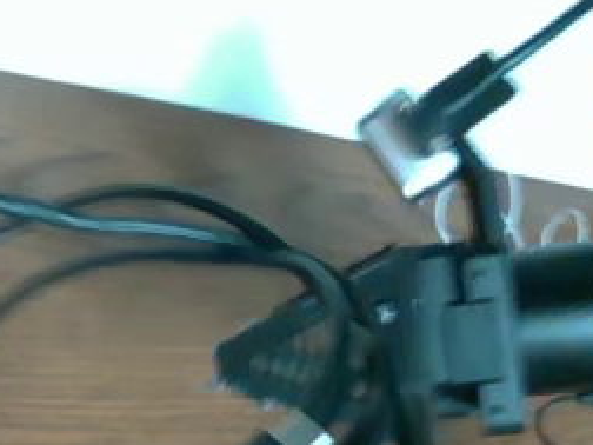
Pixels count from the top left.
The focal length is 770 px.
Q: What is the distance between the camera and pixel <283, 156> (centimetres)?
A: 70.6cm
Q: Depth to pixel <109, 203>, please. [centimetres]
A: 55.7cm
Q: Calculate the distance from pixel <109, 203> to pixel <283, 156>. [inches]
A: 7.9in
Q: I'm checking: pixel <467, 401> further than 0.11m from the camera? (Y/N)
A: Y
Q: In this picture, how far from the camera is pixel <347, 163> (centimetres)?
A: 75.8cm
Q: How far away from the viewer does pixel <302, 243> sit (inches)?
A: 26.0in
